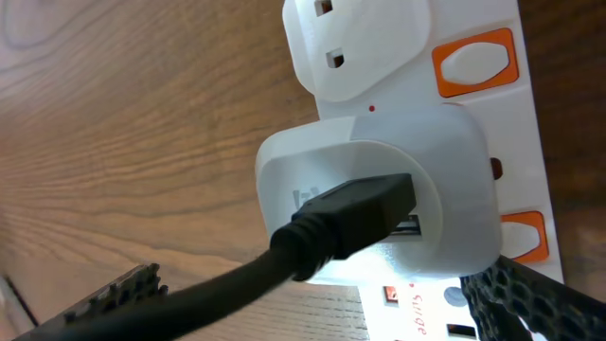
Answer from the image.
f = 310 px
How far back from the lens is the white adapter near 459,180? The white adapter near 459,180 sits about 2.6 inches away.
Does the gap between the lens and the orange switch near 477,64 exceed 5 inches? no
How far is it from the orange switch near 477,64 over to the white adapter near 459,180? roughly 1.6 inches
